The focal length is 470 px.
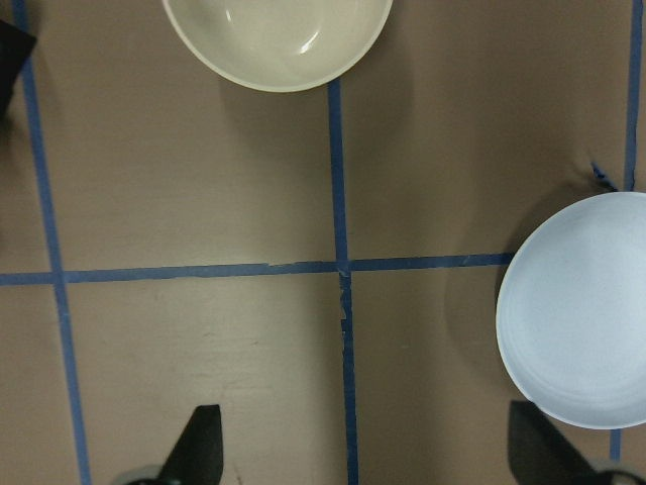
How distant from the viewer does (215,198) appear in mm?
387

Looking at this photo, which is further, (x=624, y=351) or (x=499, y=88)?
(x=624, y=351)

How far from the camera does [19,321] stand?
0.398 metres

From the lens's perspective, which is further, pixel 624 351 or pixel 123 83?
pixel 624 351

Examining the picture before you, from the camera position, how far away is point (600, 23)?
1.226ft

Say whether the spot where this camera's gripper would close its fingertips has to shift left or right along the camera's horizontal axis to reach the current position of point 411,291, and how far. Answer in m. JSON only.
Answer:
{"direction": "right", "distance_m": 0.061}

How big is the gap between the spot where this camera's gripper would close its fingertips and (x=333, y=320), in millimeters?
244

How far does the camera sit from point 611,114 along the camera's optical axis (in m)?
0.385

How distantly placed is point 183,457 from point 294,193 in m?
0.288

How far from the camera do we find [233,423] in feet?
1.365

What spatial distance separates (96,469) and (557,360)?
0.422 m

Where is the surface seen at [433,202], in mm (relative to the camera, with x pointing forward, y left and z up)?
(392, -90, 35)

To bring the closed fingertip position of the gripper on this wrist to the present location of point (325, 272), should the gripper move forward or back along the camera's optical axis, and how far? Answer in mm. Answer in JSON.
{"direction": "forward", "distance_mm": 238}

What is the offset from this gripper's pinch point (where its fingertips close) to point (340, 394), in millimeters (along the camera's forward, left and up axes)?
(254, -1, -75)

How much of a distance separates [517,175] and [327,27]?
194 mm

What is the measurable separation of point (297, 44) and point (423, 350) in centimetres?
27.4

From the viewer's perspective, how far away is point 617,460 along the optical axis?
431 mm

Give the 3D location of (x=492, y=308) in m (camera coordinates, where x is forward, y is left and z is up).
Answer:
(0.407, -0.144, -0.056)

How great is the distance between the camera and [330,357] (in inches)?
16.10

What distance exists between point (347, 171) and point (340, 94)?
0.061 metres

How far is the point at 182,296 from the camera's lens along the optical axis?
0.398 m

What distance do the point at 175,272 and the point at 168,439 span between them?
0.152 metres

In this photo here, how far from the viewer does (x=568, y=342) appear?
410 millimetres

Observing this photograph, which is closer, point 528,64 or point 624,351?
point 528,64

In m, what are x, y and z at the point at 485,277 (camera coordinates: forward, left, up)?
(0.402, -0.137, -0.028)
